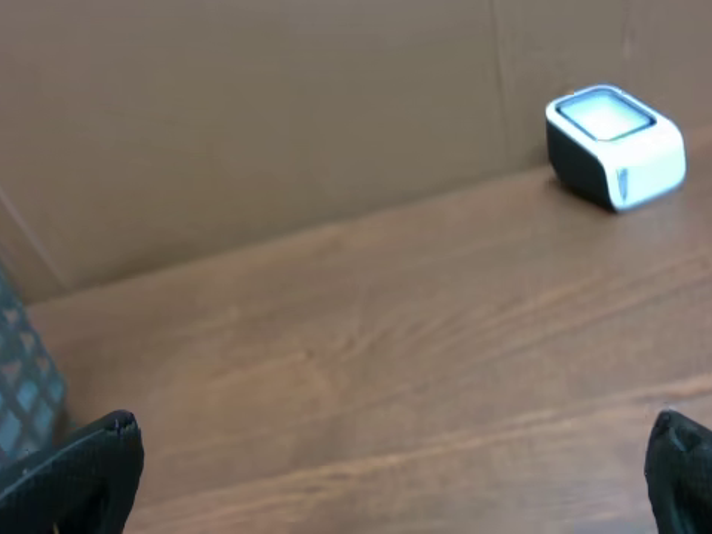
I'm wondering how far the spot at pixel (441, 275) is from the scanner at (616, 149). I need it in cm. Tell me briefly. -> ~20.1 cm
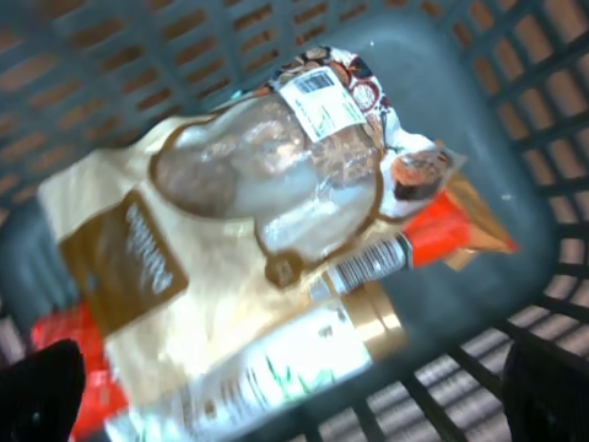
I'm wondering how far the white barcode sticker at (320, 101) is from the spot at pixel (180, 74). I need it in cm. Tell me briefly. -> ~8.5 cm
